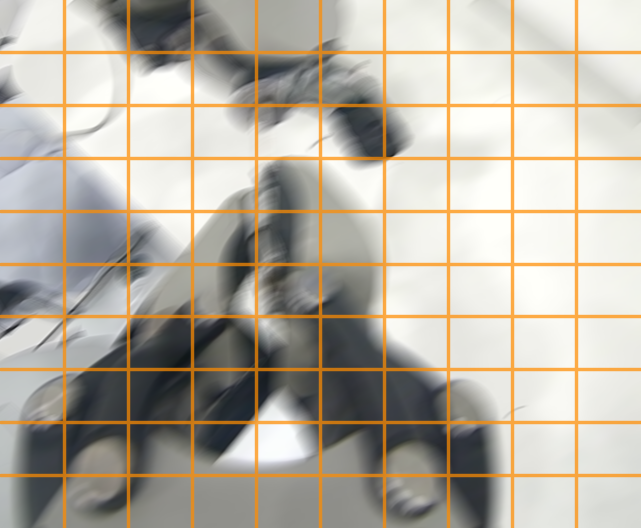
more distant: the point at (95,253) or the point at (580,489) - the point at (95,253)
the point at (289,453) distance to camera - 81.8 centimetres
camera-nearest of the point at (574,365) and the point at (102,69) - the point at (574,365)
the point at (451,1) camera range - 36.6 centimetres
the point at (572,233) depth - 38.3 centimetres
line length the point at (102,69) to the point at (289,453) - 72.6 centimetres
